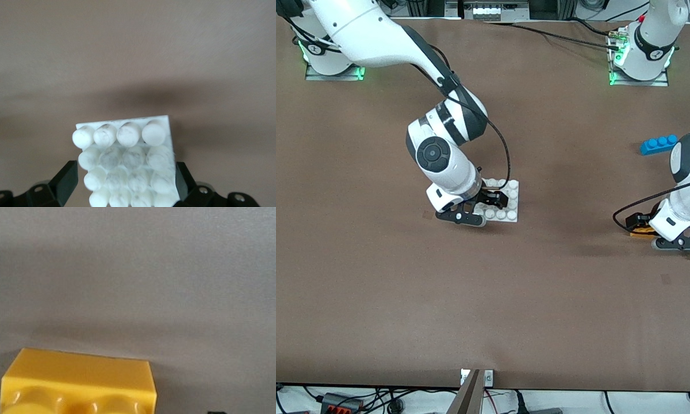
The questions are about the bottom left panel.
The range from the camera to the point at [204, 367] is 20 cm.
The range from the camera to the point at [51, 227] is 18 cm.
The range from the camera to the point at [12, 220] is 17 cm.
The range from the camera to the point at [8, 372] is 16 cm.
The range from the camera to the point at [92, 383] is 17 cm.
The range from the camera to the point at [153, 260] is 19 cm.
